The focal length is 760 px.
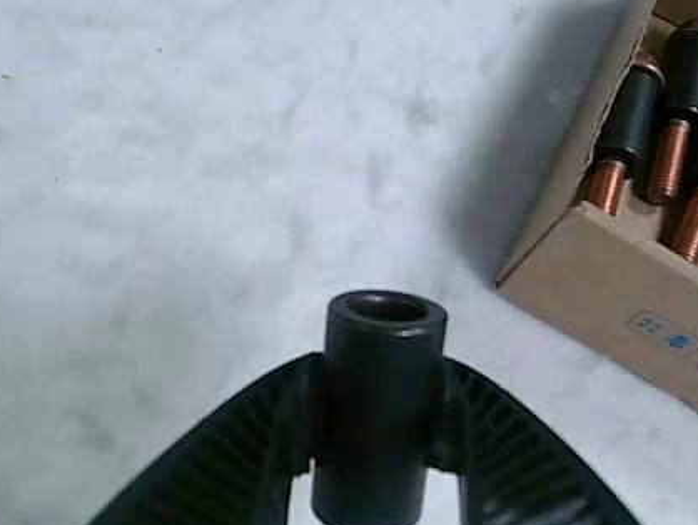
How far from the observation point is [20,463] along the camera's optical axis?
0.188m

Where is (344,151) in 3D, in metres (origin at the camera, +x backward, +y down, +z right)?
(-0.240, -0.035, -0.001)

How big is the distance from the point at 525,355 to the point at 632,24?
11.3cm

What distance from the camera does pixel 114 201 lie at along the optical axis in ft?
0.729

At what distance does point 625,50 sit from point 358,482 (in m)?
0.164

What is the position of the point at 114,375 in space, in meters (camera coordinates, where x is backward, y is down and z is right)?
(-0.201, 0.029, -0.061)

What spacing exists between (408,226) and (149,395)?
0.089m

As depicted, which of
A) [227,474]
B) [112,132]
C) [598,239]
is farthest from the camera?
[112,132]

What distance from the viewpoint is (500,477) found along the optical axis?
0.100 metres

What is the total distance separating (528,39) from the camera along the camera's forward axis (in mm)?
272

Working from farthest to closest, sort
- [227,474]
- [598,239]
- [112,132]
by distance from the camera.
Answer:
[112,132] → [598,239] → [227,474]

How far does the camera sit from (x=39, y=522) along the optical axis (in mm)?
183

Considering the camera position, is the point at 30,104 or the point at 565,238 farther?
the point at 30,104

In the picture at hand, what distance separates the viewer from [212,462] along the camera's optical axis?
0.343ft

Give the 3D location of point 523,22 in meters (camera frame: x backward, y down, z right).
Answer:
(-0.275, -0.088, 0.064)

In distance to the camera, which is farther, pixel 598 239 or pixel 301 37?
pixel 301 37

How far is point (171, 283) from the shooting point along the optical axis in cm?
21.4

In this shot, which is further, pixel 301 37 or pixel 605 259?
pixel 301 37

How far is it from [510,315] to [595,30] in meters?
0.125

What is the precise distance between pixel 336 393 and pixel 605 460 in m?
0.116

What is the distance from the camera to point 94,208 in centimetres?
22.1

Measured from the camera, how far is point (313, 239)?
226mm

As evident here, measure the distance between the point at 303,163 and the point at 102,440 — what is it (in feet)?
0.323
